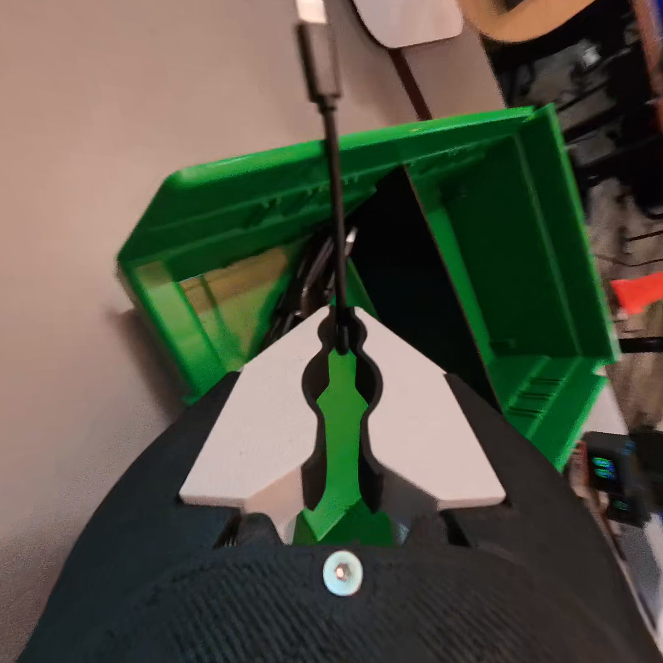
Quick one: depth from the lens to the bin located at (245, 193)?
122 mm
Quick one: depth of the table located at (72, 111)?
171 mm
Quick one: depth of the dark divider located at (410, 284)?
219 mm
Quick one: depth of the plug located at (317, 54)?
104 mm
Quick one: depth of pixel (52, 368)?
157 mm
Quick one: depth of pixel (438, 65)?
341 mm
